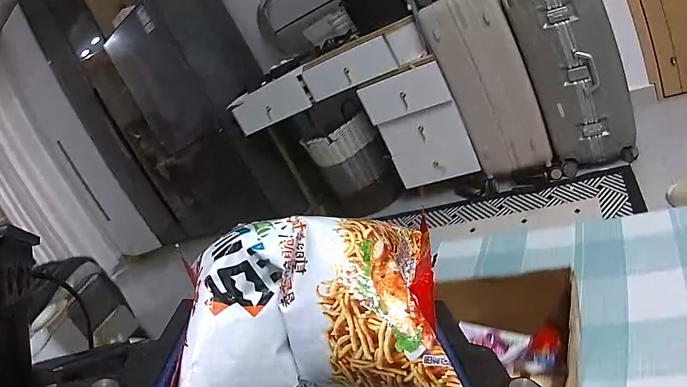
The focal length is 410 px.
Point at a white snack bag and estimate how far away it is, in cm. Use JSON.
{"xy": [293, 333], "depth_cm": 9.6}
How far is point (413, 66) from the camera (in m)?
1.571
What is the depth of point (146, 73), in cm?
222.9
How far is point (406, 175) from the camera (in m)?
1.916
